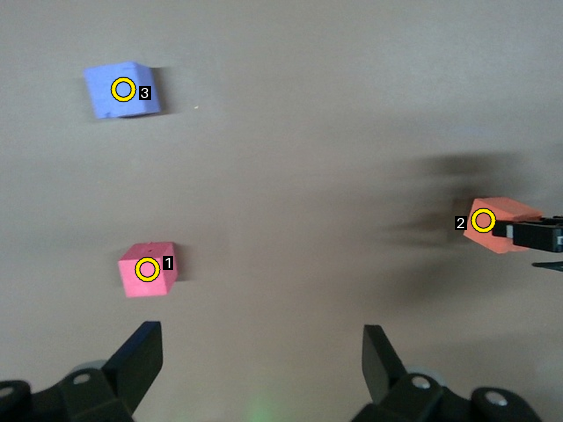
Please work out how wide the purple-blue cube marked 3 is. 3.3 inches or so.
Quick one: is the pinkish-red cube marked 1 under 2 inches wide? no
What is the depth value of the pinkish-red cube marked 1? It's about 18.8 inches away.
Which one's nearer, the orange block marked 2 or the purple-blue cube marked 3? The purple-blue cube.
